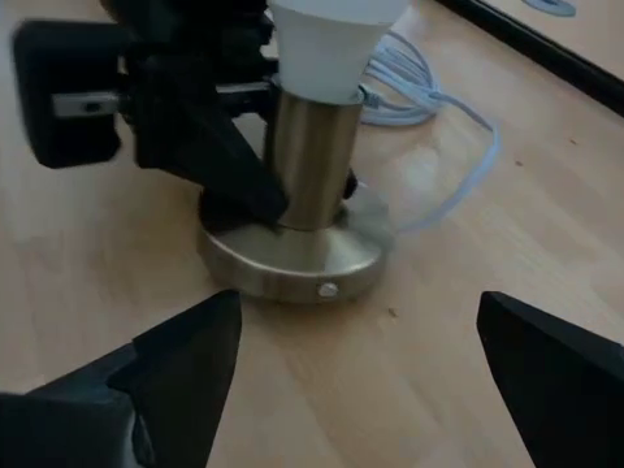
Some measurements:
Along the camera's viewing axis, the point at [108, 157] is 8 in out.
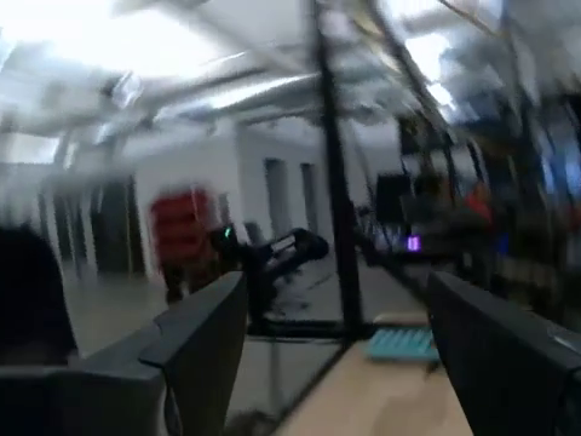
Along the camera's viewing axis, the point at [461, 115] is 106 in out.
